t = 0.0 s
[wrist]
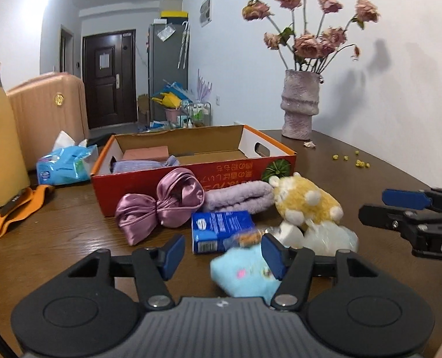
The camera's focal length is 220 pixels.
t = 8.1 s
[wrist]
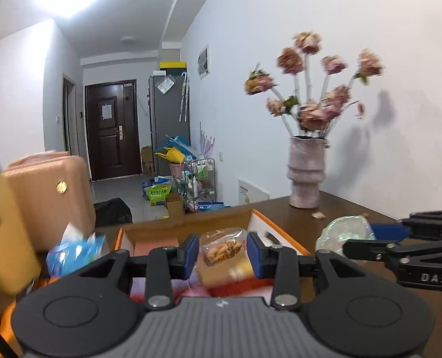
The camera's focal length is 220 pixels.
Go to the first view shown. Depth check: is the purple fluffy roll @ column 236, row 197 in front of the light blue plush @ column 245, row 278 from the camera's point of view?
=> No
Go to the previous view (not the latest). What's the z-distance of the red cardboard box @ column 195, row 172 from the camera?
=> 30.2 cm
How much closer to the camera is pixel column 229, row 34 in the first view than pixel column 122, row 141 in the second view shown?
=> 275.6 cm
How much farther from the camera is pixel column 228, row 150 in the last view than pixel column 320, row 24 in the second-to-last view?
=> 116.3 cm
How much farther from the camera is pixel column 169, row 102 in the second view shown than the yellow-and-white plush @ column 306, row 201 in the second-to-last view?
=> 261.5 cm
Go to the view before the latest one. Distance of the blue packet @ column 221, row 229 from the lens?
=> 24.3 cm
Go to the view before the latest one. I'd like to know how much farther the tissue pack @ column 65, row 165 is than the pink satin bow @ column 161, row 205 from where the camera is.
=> 9.0 cm
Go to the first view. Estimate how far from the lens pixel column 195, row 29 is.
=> 222.0 cm
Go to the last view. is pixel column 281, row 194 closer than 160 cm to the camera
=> Yes
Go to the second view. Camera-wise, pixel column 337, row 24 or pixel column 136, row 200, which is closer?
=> Pixel column 337, row 24
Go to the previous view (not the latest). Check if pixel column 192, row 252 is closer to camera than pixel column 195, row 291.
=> No
